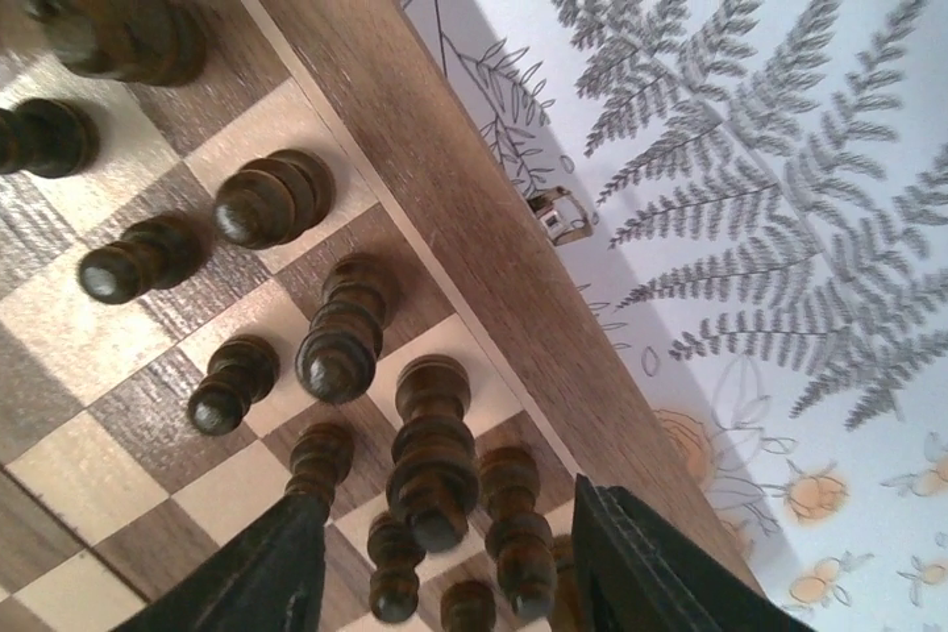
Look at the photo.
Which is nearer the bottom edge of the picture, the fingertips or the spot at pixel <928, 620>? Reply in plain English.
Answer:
The spot at pixel <928, 620> is closer to the bottom edge than the fingertips.
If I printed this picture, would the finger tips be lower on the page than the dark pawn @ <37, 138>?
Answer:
Yes.
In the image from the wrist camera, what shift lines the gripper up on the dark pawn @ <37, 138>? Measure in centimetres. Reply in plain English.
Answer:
Relative to where the gripper currently aims, the dark pawn @ <37, 138> lies 7.8 cm to the left and 5.8 cm up.
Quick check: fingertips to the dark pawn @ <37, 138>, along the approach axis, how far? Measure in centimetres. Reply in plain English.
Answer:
Ignoring sideways offset, the dark pawn @ <37, 138> is ahead of the fingertips along the gripper's axis by 3.3 cm.
